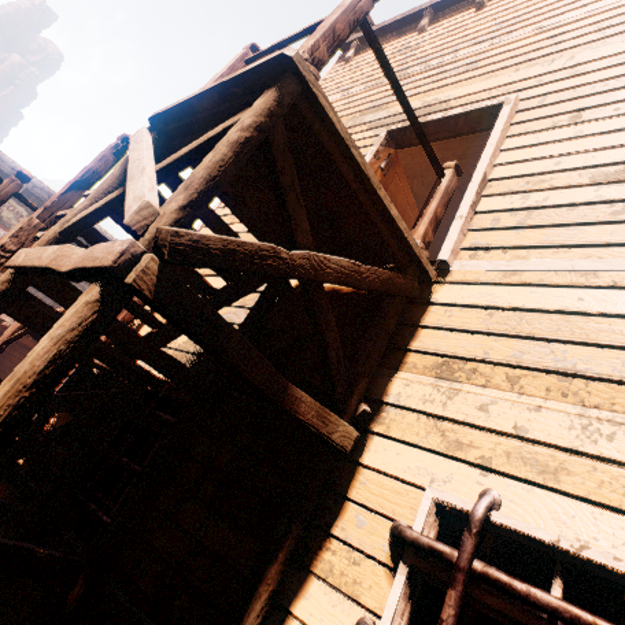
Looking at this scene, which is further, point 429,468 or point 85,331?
point 429,468

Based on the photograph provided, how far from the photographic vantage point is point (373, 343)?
3.06 meters

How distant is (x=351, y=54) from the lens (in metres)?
8.49

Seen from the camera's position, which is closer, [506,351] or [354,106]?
[506,351]

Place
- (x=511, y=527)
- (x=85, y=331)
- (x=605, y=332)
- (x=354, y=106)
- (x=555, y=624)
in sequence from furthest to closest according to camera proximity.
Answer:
(x=354, y=106), (x=605, y=332), (x=511, y=527), (x=555, y=624), (x=85, y=331)

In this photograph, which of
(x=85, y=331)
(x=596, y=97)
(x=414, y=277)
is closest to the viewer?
(x=85, y=331)

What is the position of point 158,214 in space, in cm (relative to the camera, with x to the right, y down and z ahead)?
(-66, -43, 193)

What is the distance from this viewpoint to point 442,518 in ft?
8.29

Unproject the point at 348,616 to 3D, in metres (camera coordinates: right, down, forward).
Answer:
(0.21, 1.57, 2.48)

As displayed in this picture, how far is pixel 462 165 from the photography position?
7370 mm

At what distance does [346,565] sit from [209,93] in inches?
118

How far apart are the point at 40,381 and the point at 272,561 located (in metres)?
1.59

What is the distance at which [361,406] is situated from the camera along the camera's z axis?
9.68ft

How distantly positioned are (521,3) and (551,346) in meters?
5.88

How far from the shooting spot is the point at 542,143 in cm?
371

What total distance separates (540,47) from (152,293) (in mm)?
5372

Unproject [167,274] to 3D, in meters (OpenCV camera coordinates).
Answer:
(-0.60, -0.17, 1.89)

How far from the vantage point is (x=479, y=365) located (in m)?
2.85

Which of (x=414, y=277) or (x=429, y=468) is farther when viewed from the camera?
(x=414, y=277)

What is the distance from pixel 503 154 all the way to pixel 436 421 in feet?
8.88

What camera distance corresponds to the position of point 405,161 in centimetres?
796

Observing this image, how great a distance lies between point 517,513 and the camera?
7.35 ft

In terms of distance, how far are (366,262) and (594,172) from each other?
1.94 metres
